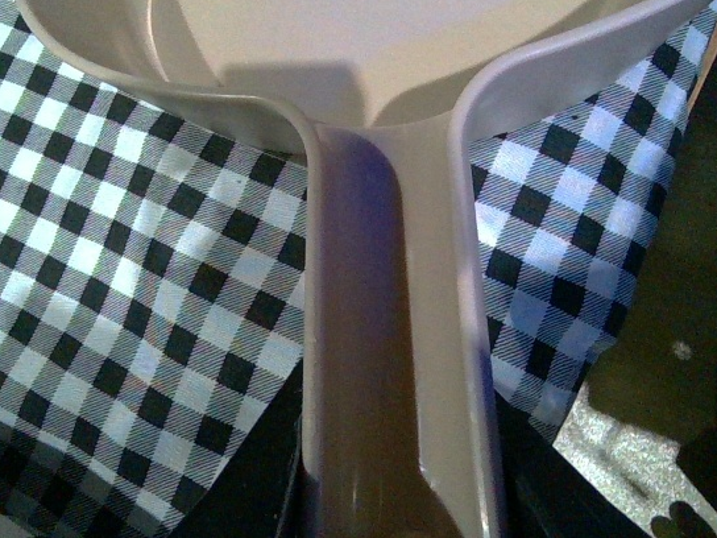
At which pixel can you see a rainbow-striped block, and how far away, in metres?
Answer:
Not in this picture
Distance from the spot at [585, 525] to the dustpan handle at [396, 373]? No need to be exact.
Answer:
0.04 metres
